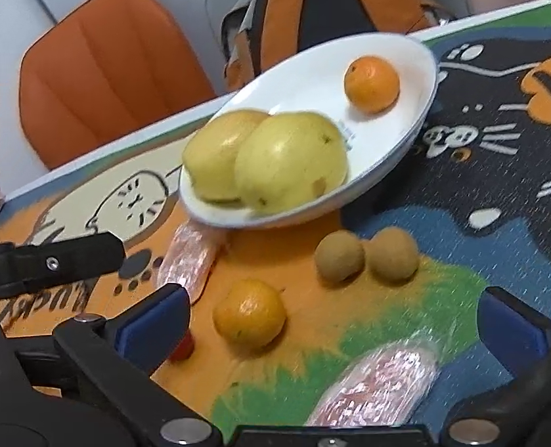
Query: For this image, determine the depth of the point at 446,216. Round it.
Result: approx. 11 inches
Query: How far does the point at 203,247 lie from the point of view of this shot? Round it.
Result: approx. 13 inches
Query: How far is the point at 548,268 away from the point at 343,101? Round it.
Result: approx. 9 inches
Query: From the camera's point of view, which is nearer: the point at 29,127 or the point at 126,212?
Result: the point at 126,212
Query: distance from the point at 203,247 to the point at 446,216? Round it.
Result: approx. 7 inches
Query: Work out how far the point at 60,352 is from the camera's viewpoint. Round it.
Result: approx. 3 inches
Query: What is the true 3D distance from the point at 126,212 to the point at 29,127? Round it.
Result: approx. 32 inches
Query: How much distance separates the camera from the point at 343,101? Round it.
Result: approx. 15 inches
